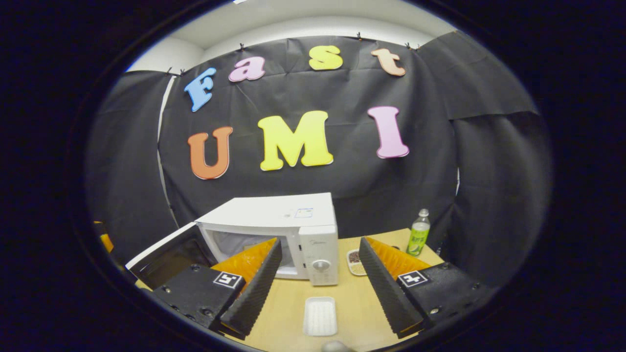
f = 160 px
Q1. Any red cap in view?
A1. No

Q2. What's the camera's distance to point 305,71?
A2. ~65.5 centimeters

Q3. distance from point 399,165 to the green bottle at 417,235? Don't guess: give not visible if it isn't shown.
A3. ~41.7 centimeters

